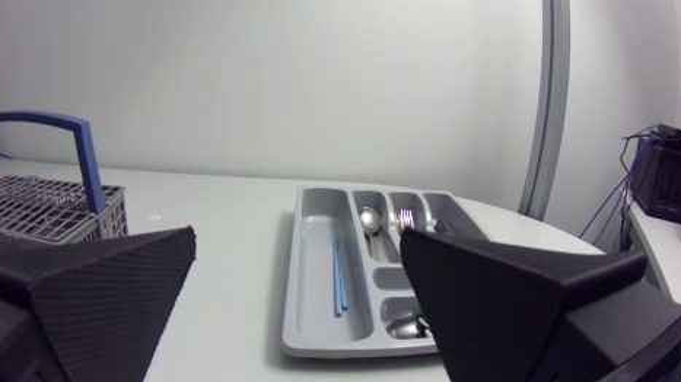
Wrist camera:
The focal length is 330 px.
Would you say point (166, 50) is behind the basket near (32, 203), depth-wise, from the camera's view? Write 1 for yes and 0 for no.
1

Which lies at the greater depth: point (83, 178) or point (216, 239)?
Point (216, 239).

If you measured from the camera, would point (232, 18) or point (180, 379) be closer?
Point (180, 379).

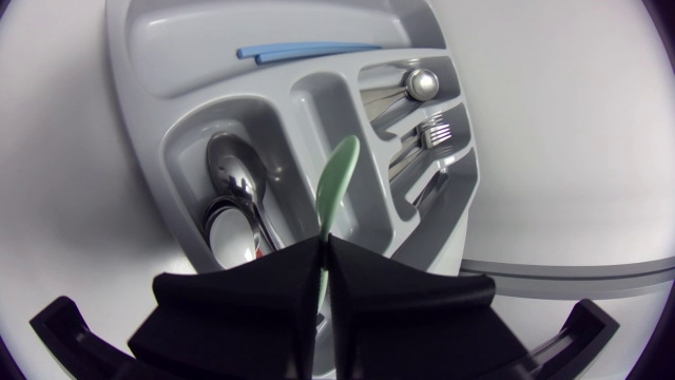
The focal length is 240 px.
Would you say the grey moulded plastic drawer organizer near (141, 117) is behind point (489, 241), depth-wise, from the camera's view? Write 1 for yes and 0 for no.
0

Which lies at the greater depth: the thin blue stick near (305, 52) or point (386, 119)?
Point (386, 119).

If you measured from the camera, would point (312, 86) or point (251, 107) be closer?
Point (251, 107).

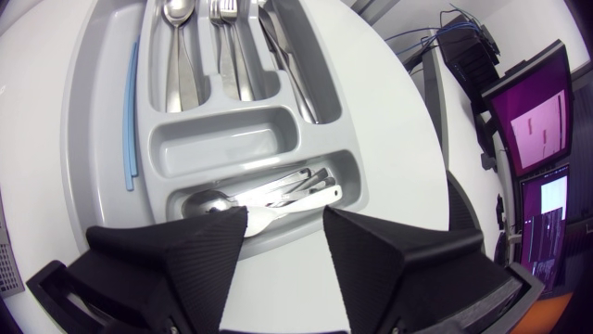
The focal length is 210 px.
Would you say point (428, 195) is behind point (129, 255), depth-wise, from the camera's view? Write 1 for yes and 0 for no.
1

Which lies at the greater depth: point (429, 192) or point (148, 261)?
Point (429, 192).

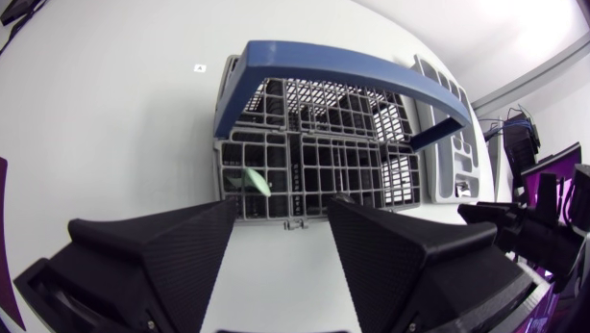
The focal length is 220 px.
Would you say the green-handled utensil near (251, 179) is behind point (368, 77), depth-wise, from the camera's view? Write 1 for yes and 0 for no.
1

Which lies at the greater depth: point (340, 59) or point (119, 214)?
Point (119, 214).

